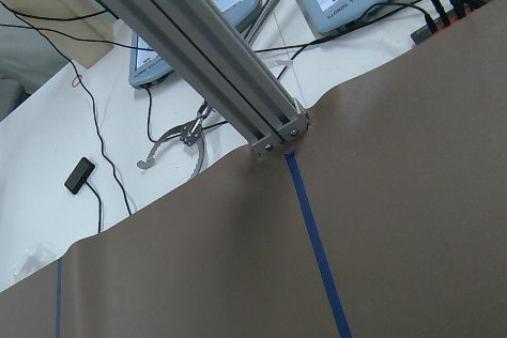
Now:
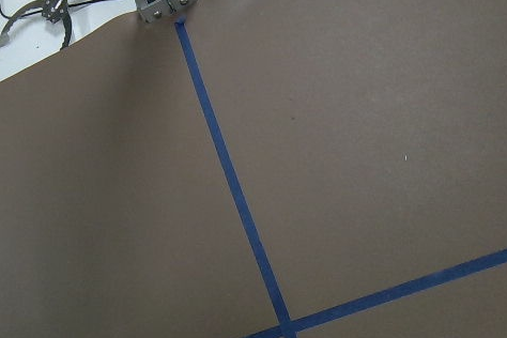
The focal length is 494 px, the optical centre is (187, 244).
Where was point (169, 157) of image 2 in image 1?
[278, 290]
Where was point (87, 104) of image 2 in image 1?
[206, 233]
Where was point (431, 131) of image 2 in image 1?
out of view
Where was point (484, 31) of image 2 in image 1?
out of view
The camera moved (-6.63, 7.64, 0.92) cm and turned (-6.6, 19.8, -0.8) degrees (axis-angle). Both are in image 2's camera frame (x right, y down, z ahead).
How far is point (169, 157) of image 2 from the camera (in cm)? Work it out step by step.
Match in image 1: (278, 290)
Lens distortion: small
With the camera's turn undone = (278, 290) rotated by (6.6, -19.8, 0.8) degrees = (105, 232)
Shift in y = 232 − 157 = 75 px
Pixels from centre = 232 − 244 = -12 px
Depth = (focal length × move down − pixels from centre × move ahead) ÷ shift = (494 × 7.64 − (-12) × 0.92) ÷ 75 = (3774.16 − (-11.04)) ÷ 75 = 3785.2 ÷ 75 = 50.5 cm
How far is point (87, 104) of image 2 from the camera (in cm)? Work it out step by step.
Match in image 1: (206, 233)
Lens distortion: small
With the camera's turn undone = (206, 233) rotated by (6.6, -19.8, 0.8) degrees = (30, 172)
Shift in y = 172 − 104 = 68 px
Pixels from centre = 172 − 244 = -72 px
Depth = (focal length × move down − pixels from centre × move ahead) ÷ shift = (494 × 7.64 − (-72) × 0.92) ÷ 68 = (3774.16 − (-66.24)) ÷ 68 = 3840.4 ÷ 68 = 56.5 cm
